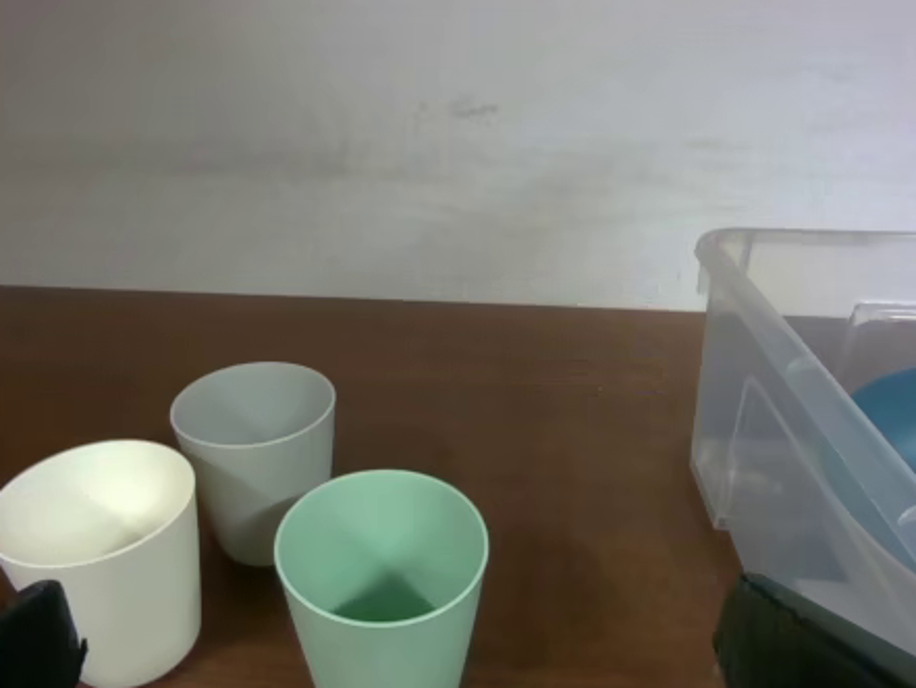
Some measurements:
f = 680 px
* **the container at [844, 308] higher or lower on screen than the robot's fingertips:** higher
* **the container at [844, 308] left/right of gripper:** right
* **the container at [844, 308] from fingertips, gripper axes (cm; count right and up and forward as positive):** 24, -6, 28
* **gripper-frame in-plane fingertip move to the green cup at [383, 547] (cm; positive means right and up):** -1, -12
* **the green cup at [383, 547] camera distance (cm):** 29
